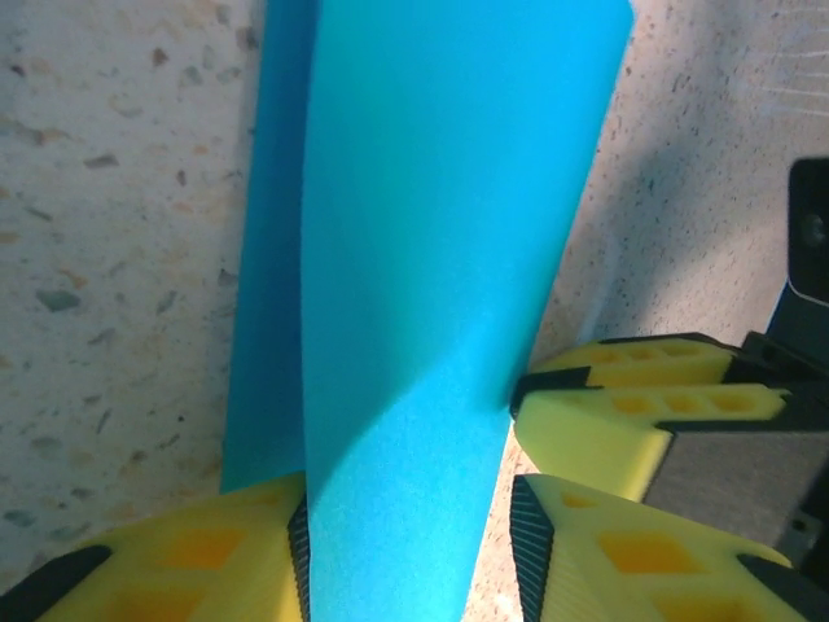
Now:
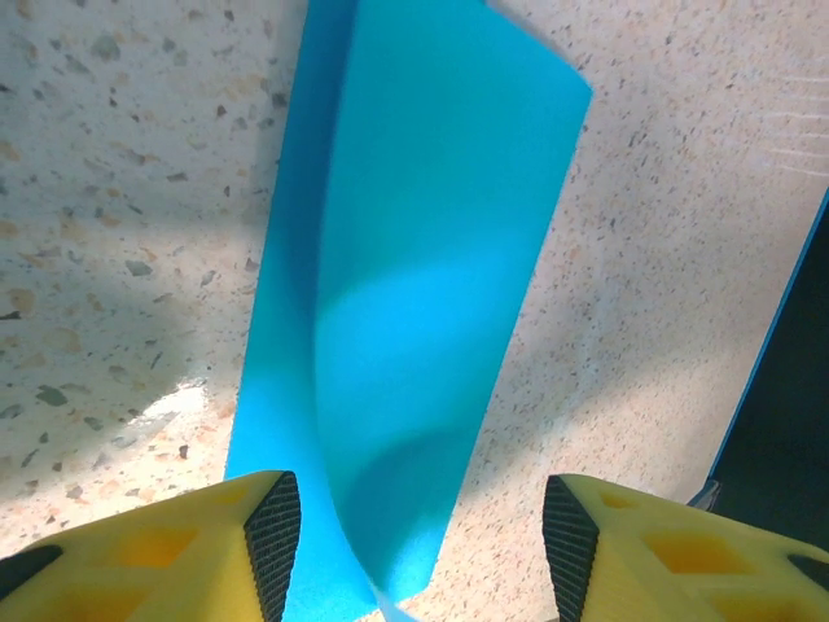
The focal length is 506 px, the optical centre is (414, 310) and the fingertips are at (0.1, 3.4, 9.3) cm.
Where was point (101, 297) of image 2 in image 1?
[6, 348]
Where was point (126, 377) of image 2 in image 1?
[60, 450]
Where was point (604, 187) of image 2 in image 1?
[645, 143]
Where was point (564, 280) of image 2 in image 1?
[601, 253]
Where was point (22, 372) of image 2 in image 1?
out of view
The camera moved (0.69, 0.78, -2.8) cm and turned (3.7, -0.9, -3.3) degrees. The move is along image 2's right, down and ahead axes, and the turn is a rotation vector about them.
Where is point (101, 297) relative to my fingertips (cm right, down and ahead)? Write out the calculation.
Same point in image 1: (6, 348)
Lens distortion: small
With the camera's turn undone = (6, 348) rotated by (-3.7, 0.9, 3.3) degrees = (14, 357)
Parallax in x = 14 - 101 = -87 px
Pixels from centre = 14 - 414 = -400 px
Depth = (focal length * move right - pixels from centre * move ahead) / parallax = (506 * 0.69 - (-400) * (-2.8)) / (-87) = (349.14 - 1120) / (-87) = -770.86 / (-87) = 8.9 cm
Right of the camera = (x - centre x) * depth / focal length = (101 - 414) * 8.9 / 506 = -5.5 cm
Down from the camera = (y - centre y) * depth / focal length = (297 - 310) * 8.9 / 506 = -0.2 cm
Offset = (right, down, depth) - fingertips = (-5.5, -0.2, 8.9) - (0.1, 3.4, 9.3) = (-5.6, -3.6, -0.4) cm
Between the fingers? no
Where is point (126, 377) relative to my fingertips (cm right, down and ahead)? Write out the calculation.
Same point in image 1: (60, 450)
Lens distortion: small
With the camera's turn undone = (60, 450) rotated by (-3.7, 0.9, 3.3) degrees = (57, 463)
Parallax in y = 463 - 377 = 86 px
Pixels from centre = 463 - 310 = 153 px
Depth = (focal length * move down - pixels from centre * move ahead) / parallax = (506 * 0.78 - 153 * (-2.8)) / 86 = (394.68 - (-428.4)) / 86 = 823.08 / 86 = 9.6 cm
Right of the camera = (x - centre x) * depth / focal length = (126 - 414) * 9.6 / 506 = -5.5 cm
Down from the camera = (y - centre y) * depth / focal length = (377 - 310) * 9.6 / 506 = 1.3 cm
Offset = (right, down, depth) - fingertips = (-5.5, 1.3, 9.6) - (0.1, 3.4, 9.3) = (-5.6, -2.1, 0.3) cm
Between the fingers? no
